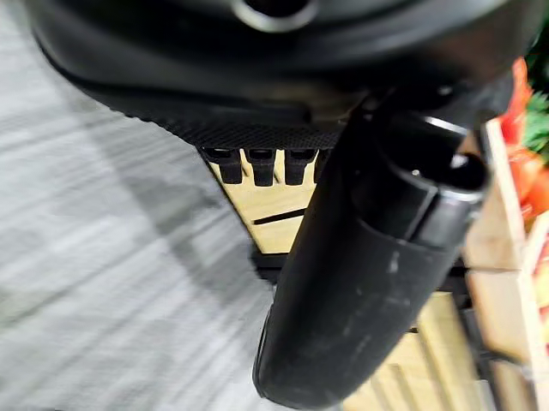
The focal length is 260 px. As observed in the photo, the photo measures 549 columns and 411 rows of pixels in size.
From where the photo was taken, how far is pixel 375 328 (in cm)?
6.1

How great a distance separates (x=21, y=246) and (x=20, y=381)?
9.51 inches

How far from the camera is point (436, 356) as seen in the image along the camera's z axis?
54.1 centimetres

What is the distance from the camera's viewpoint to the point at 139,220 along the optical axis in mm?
628

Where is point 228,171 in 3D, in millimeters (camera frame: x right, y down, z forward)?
(-35, -27, 153)

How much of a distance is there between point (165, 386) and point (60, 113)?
65.2cm

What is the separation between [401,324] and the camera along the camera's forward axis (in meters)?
0.061

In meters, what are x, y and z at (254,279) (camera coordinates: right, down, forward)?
(-0.106, 0.198, 0.822)

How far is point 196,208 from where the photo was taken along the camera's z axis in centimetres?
73.0

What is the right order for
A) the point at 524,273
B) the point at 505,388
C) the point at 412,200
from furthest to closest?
the point at 505,388 → the point at 524,273 → the point at 412,200

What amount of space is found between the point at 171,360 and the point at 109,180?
0.451m

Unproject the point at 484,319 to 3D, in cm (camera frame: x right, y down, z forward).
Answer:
(30.6, 16.1, 41.0)

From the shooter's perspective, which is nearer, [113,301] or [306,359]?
[306,359]

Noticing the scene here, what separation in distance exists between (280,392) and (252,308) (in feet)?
2.499

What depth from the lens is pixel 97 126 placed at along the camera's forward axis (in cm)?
59.9

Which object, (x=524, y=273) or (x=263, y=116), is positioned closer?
(x=263, y=116)

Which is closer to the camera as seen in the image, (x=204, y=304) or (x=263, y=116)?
(x=263, y=116)

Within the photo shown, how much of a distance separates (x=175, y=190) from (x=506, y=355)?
0.767 meters

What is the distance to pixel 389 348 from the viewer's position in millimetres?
66

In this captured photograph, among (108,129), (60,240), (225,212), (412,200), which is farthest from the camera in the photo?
(225,212)

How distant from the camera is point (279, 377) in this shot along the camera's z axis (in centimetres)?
8.0

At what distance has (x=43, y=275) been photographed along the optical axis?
1.637 ft

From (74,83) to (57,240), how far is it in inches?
24.66
